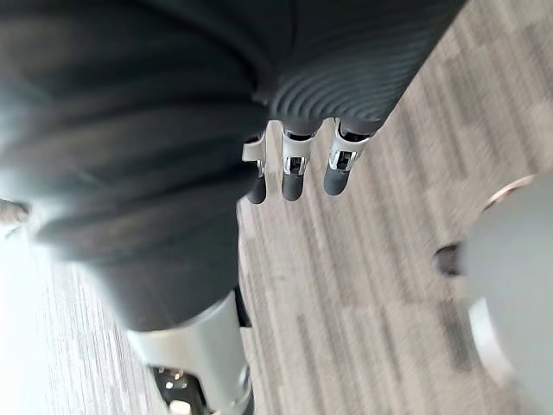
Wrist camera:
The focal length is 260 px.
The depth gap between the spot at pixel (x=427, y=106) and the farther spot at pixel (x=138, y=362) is 0.473 m.
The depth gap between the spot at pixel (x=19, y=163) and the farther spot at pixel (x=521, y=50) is 0.420 m.
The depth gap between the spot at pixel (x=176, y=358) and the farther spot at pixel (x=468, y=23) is 0.437 m.
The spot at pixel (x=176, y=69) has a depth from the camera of 0.042 m.
